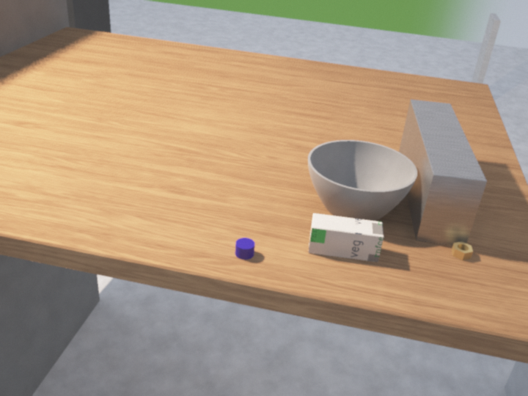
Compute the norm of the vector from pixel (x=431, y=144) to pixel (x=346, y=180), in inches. 4.7
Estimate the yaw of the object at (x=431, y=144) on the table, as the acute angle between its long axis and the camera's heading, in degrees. 4
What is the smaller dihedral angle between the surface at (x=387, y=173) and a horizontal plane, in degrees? 65
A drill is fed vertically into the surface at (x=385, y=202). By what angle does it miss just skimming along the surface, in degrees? 20
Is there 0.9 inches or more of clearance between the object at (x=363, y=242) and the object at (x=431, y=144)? yes
